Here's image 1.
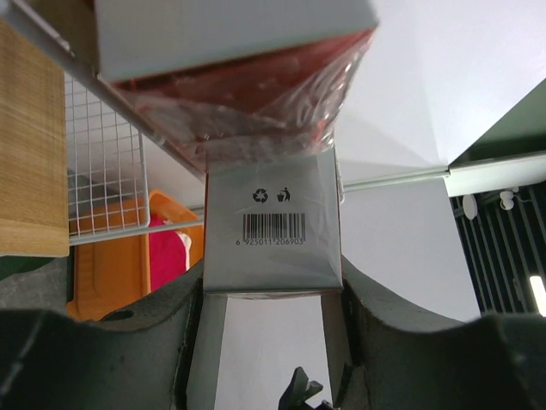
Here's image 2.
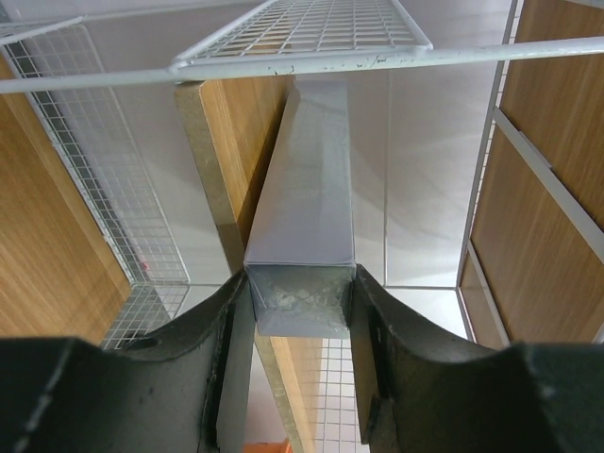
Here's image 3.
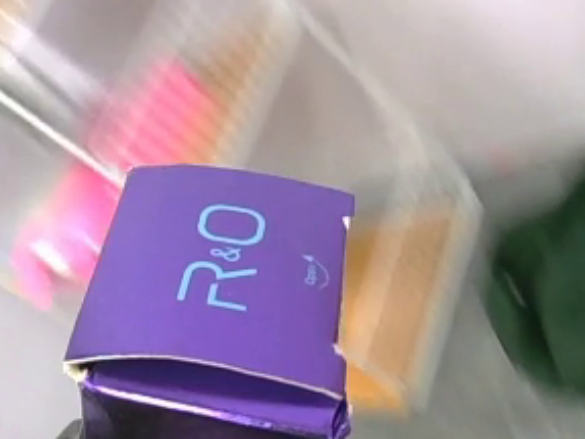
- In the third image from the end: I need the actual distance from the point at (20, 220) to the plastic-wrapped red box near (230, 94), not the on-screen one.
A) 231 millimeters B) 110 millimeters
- A) 231 millimeters
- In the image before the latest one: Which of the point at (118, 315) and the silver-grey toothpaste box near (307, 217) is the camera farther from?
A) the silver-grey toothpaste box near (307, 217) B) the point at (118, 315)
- B) the point at (118, 315)
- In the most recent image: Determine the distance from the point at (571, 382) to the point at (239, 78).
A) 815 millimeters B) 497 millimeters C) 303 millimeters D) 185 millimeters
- C) 303 millimeters
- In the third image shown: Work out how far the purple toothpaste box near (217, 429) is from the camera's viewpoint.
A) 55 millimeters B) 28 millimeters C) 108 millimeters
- C) 108 millimeters
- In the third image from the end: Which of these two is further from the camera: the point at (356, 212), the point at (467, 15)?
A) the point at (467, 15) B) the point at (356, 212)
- B) the point at (356, 212)
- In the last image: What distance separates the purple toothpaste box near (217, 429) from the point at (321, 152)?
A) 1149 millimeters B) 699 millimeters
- B) 699 millimeters
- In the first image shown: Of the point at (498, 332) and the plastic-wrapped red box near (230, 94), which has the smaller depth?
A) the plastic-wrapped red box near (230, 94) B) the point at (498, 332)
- B) the point at (498, 332)
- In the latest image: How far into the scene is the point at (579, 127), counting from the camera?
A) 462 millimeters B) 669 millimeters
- B) 669 millimeters
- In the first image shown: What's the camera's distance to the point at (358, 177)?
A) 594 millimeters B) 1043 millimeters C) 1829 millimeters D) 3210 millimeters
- B) 1043 millimeters
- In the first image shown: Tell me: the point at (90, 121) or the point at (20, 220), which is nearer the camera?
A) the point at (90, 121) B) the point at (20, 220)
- B) the point at (20, 220)
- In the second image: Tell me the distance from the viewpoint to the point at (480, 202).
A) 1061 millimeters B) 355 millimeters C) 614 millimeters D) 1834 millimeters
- B) 355 millimeters
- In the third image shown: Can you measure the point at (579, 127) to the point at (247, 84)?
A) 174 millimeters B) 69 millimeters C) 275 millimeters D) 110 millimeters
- C) 275 millimeters
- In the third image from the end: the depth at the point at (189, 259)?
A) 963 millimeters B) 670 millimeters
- A) 963 millimeters
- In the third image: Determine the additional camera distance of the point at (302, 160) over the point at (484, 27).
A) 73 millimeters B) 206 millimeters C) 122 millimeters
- B) 206 millimeters
